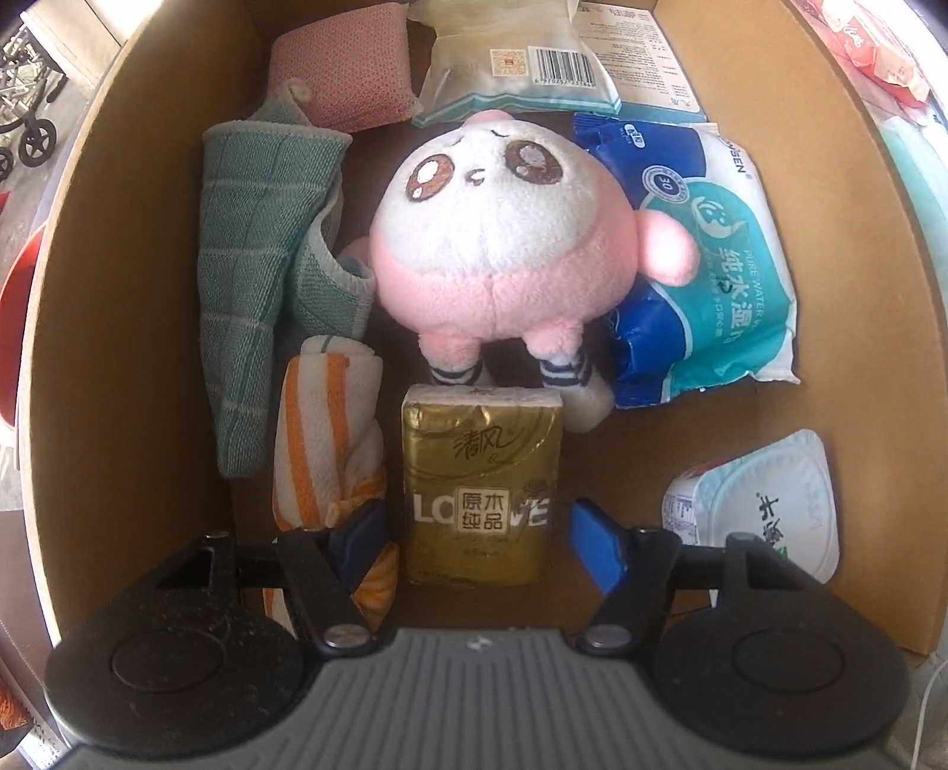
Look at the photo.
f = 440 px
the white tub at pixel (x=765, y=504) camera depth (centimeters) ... 13
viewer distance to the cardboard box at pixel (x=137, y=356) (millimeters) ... 122
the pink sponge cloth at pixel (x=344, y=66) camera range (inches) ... 7
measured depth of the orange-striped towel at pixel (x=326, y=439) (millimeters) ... 142
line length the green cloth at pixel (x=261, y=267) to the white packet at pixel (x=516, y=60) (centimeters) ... 15
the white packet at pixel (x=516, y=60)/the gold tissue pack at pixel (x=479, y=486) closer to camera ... gold tissue pack
